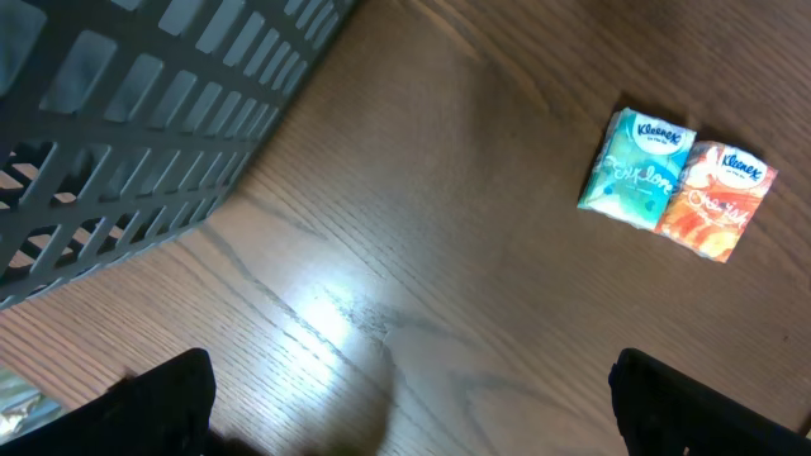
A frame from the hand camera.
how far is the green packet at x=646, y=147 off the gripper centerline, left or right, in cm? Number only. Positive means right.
16
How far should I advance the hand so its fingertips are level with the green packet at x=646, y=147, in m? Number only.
0.21
